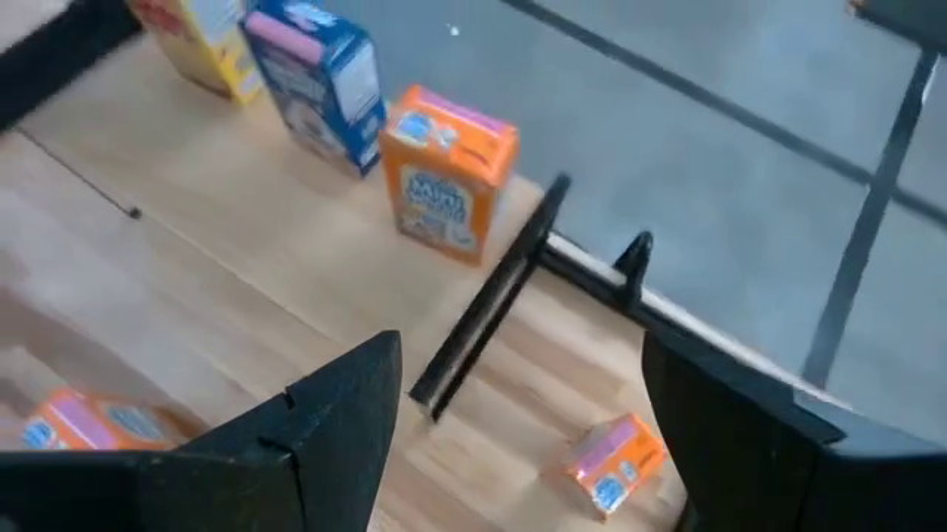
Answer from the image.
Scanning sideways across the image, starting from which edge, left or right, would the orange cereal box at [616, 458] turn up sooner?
Right.
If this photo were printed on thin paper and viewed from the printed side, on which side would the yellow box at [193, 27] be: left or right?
Left.
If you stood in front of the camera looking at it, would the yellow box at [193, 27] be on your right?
Yes.
